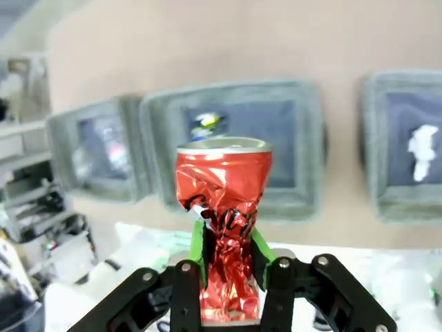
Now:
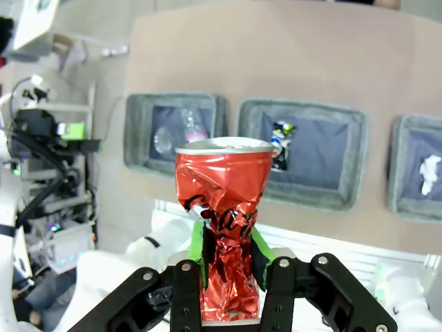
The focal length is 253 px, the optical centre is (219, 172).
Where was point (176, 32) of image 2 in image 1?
[84, 32]
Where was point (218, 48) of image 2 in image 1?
[125, 38]
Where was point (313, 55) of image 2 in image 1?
[234, 16]
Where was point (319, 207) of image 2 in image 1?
[268, 220]
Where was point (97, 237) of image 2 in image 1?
[94, 245]
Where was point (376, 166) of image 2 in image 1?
[345, 150]
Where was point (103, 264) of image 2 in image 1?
[63, 299]
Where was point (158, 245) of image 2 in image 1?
[119, 267]
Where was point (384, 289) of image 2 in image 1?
[380, 285]
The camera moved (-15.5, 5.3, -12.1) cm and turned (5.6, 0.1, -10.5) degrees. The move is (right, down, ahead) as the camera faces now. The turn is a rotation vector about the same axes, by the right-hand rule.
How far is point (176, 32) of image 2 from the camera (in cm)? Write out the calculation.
Match in image 1: (84, 32)
Lens distortion: too large to triangulate
Estimated depth ~ 67.9 cm
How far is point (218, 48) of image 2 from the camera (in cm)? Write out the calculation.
Match in image 1: (125, 38)
Lens distortion: too large to triangulate
Estimated depth ~ 63.3 cm
